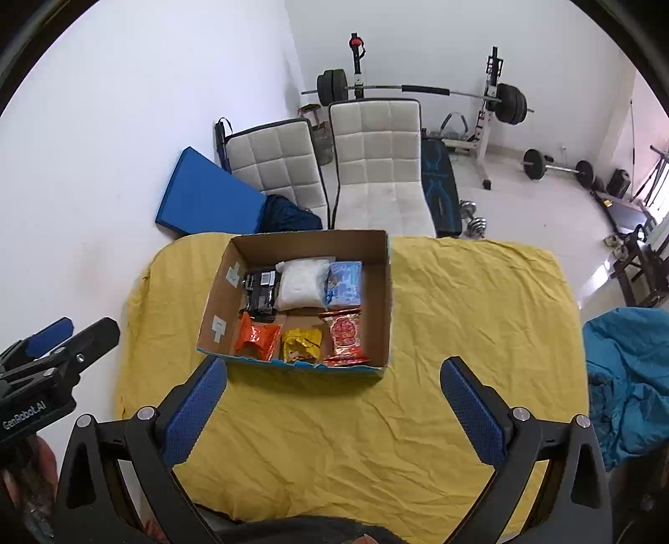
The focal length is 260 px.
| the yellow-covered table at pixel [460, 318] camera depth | 49.2 centimeters |
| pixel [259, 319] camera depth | 52.7 centimeters |
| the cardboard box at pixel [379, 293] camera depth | 51.7 centimeters |
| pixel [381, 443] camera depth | 39.9 centimeters |
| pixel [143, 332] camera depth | 55.8 centimeters |
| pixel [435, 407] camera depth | 41.7 centimeters |
